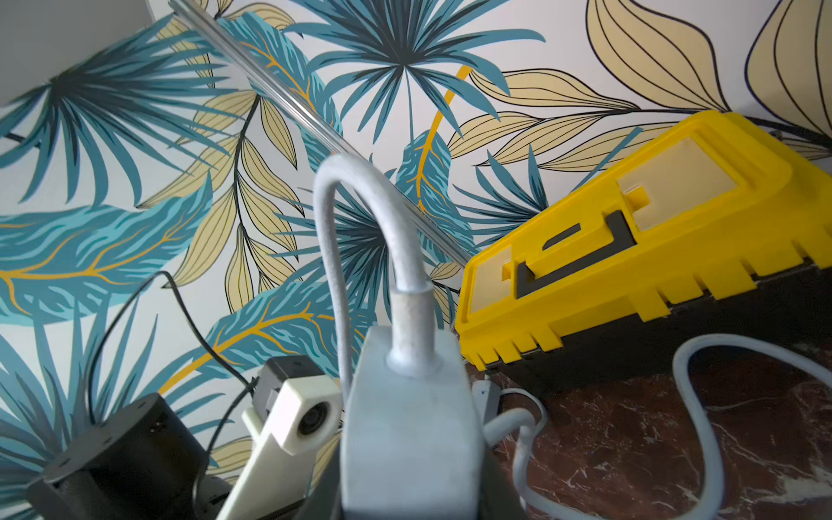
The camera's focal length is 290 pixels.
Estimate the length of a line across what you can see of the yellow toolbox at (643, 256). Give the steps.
True size ≈ 17.2 cm
Opposite edges: (615, 165), (663, 317)
Apparent size = √((663 − 615)² + (317 − 165)²) = 159 px
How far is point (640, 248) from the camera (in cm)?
25.6
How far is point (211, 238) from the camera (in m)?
0.61
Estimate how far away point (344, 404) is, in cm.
17.4
